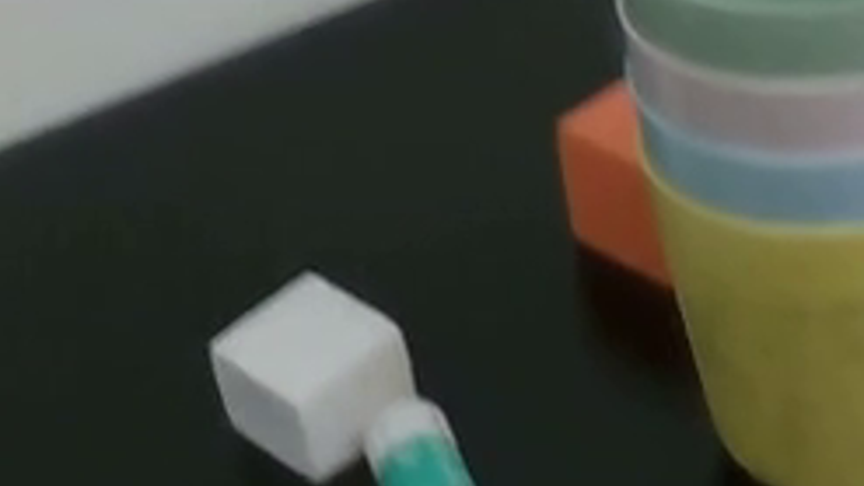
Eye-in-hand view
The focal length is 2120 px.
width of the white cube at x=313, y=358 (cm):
4
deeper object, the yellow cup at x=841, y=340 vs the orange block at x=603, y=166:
orange block
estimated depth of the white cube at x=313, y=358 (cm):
49
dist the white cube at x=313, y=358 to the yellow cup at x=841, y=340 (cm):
13
